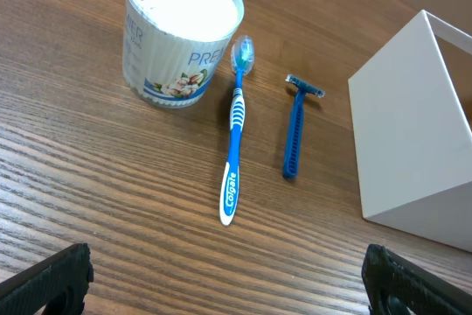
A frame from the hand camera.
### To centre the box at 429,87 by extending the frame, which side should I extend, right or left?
right

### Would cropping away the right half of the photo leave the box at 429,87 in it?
no

